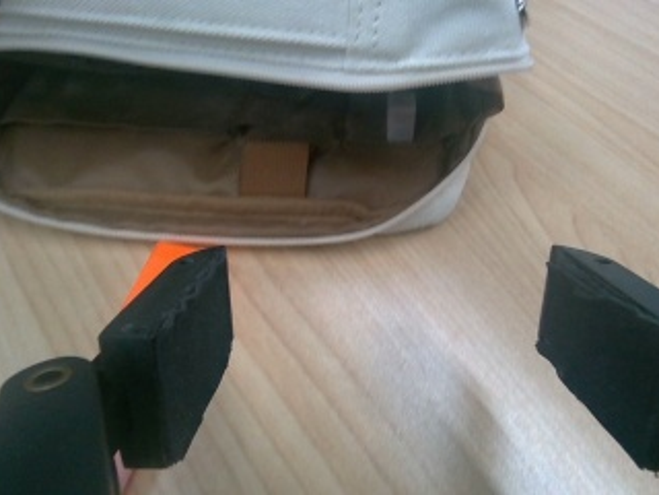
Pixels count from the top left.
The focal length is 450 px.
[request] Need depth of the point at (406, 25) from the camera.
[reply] About 115 mm.
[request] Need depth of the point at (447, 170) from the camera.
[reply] About 158 mm.
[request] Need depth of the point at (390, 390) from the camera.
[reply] About 138 mm.
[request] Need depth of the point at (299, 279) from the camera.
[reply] About 160 mm.
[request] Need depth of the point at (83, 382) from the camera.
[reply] About 62 mm.
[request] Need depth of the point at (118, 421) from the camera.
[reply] About 68 mm.
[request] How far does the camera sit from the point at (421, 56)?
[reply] I'd say 119 mm.
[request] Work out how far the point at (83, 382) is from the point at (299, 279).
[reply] roughly 101 mm
